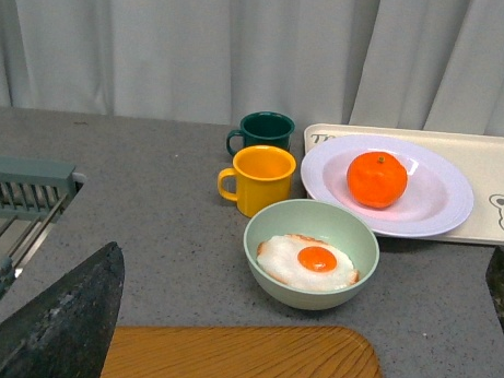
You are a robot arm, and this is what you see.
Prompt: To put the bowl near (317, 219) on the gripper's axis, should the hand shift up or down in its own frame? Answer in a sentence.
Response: Move down.

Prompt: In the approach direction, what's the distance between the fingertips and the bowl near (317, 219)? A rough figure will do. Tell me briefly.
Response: 325 millimetres or so.

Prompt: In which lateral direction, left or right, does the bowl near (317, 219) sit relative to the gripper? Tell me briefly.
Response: From what I can see, right.

